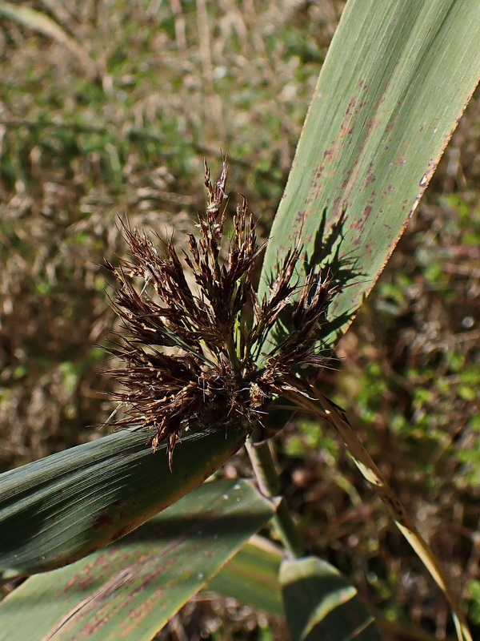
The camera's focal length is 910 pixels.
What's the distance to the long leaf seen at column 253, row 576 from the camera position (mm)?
Approximately 275 mm.
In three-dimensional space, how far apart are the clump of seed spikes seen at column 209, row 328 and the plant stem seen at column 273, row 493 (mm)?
About 62 mm.
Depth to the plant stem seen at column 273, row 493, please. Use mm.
237 mm, roughly.
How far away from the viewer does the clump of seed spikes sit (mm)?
Somewhere near 195 mm.
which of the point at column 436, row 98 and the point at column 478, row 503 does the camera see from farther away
I think the point at column 478, row 503.
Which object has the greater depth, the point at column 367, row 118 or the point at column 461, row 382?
The point at column 461, row 382, I'd say.
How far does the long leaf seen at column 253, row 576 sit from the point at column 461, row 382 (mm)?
It's about 135 mm.
